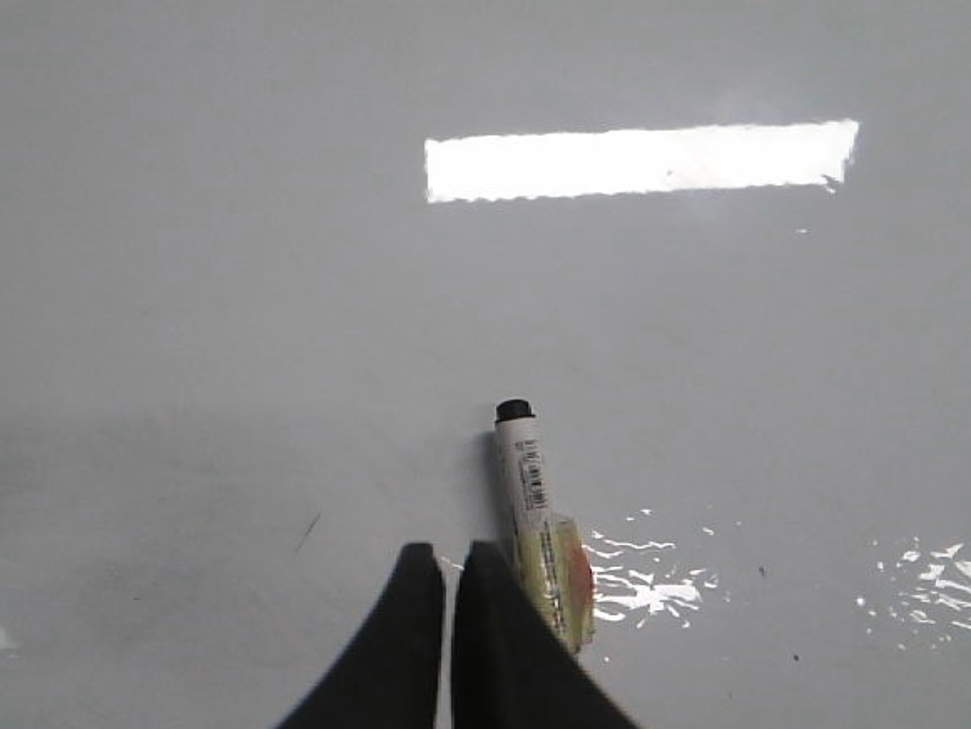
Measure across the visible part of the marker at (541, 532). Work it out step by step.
Physical size ≈ 9.3 cm
Edge pixels: (499, 405), (580, 647)
Size in pixels = sqrt((580 - 499)^2 + (647 - 405)^2) = 255 px
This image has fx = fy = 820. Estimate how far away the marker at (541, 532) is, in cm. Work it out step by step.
Distance from the camera = focal length * physical size / size in pixels = 820 * 9.3 / 255 = 29.9 cm
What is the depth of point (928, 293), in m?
0.358
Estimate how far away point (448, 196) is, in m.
0.350
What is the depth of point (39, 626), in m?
0.308
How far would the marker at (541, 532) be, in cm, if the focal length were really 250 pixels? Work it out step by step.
Distance from the camera = focal length * physical size / size in pixels = 250 * 9.3 / 255 = 9.1 cm
